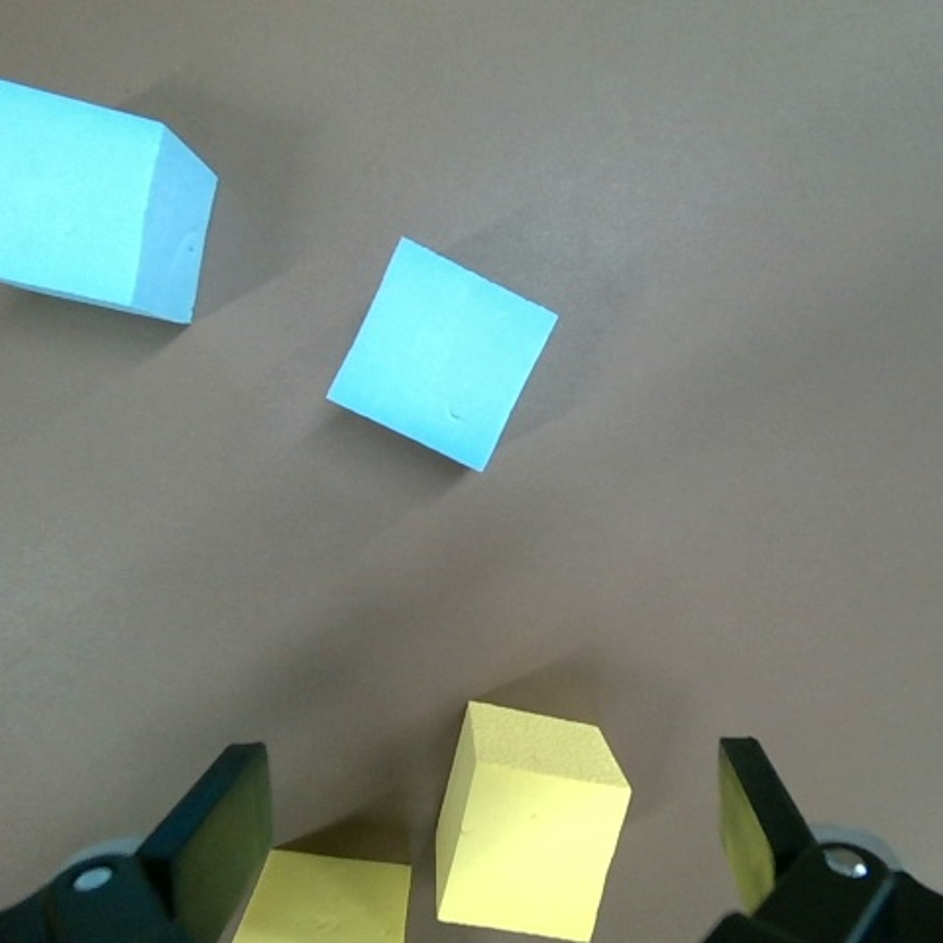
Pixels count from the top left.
(1) Would a person carrying the yellow cube at (537, 794) over to the light blue matte foam cube at (79, 201) have to move it toward the right or the left side of the photo?
Solution: Left
(2) Compared to the light blue matte foam cube at (79, 201), is the yellow cube at (537, 794) down or up on screen?
Solution: Down
(3) Would the gripper's fingertips stop short of the light blue matte foam cube at (79, 201) on a forward move of 50 mm?
Solution: Yes
